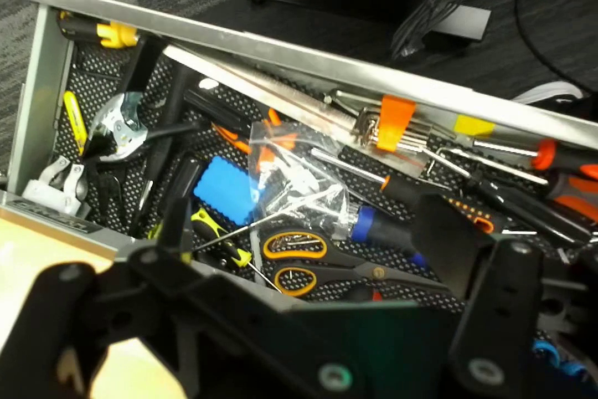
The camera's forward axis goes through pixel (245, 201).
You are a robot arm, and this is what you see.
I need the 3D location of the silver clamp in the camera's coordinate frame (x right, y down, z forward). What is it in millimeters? (-133, -78, 438)
